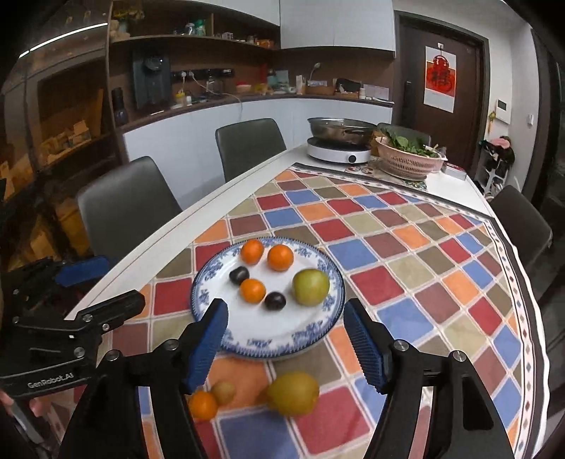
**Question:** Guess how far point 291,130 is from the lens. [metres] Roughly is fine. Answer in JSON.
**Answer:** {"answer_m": 1.74}

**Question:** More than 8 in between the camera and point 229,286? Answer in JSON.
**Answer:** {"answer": true}

